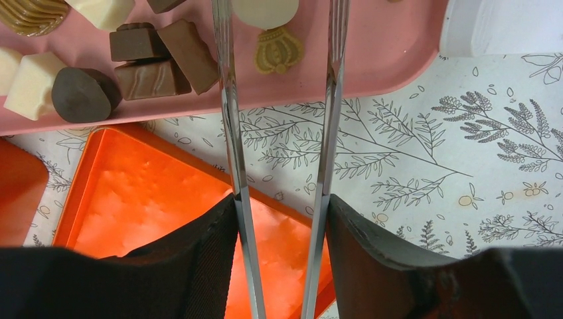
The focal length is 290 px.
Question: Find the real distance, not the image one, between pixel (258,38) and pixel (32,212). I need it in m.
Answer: 0.214 metres

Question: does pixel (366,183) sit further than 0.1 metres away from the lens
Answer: yes

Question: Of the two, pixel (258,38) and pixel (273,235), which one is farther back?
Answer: pixel (273,235)

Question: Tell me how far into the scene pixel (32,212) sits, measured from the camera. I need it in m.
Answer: 0.214 metres

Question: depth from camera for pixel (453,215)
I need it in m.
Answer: 0.200 metres

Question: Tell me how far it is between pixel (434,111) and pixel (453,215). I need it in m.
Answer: 0.079 metres

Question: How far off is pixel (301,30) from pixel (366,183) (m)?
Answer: 0.104 metres

